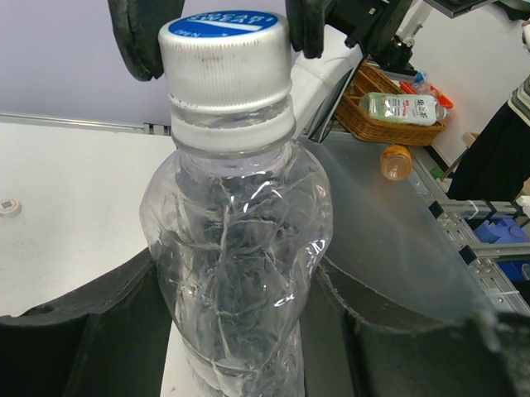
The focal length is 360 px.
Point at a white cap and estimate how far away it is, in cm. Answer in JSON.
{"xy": [225, 47], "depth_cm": 6.9}
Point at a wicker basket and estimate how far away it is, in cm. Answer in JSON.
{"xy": [371, 130], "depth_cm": 87.1}
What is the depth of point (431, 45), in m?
2.483
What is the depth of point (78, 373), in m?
0.062
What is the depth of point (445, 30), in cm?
238.7
